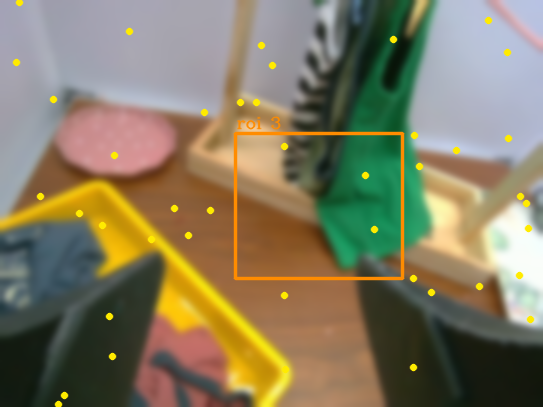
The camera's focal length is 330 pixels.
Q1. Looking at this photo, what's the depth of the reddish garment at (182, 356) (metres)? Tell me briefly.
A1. 0.362 meters from the camera.

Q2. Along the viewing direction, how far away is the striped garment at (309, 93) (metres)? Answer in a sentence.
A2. That's 0.462 meters.

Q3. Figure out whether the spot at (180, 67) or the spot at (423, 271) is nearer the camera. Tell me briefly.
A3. The spot at (423, 271), by the look of it.

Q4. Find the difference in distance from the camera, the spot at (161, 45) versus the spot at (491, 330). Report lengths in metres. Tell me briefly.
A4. Around 0.580 meters, I think.

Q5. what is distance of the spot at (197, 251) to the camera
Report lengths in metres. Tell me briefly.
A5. 0.501 meters from the camera.

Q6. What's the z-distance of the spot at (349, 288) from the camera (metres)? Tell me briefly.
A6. 0.524 meters.

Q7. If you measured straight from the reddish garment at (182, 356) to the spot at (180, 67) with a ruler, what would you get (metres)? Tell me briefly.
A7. approx 0.564 meters

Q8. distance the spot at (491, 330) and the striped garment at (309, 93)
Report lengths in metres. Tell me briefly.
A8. Looks like 0.436 meters.

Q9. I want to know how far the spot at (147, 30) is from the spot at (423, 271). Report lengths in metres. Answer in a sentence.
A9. They're about 0.681 meters apart.

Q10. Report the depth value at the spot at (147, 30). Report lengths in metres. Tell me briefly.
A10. About 0.624 meters from the camera.

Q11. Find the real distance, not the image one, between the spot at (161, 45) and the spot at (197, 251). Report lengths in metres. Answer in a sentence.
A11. It's about 0.426 meters.

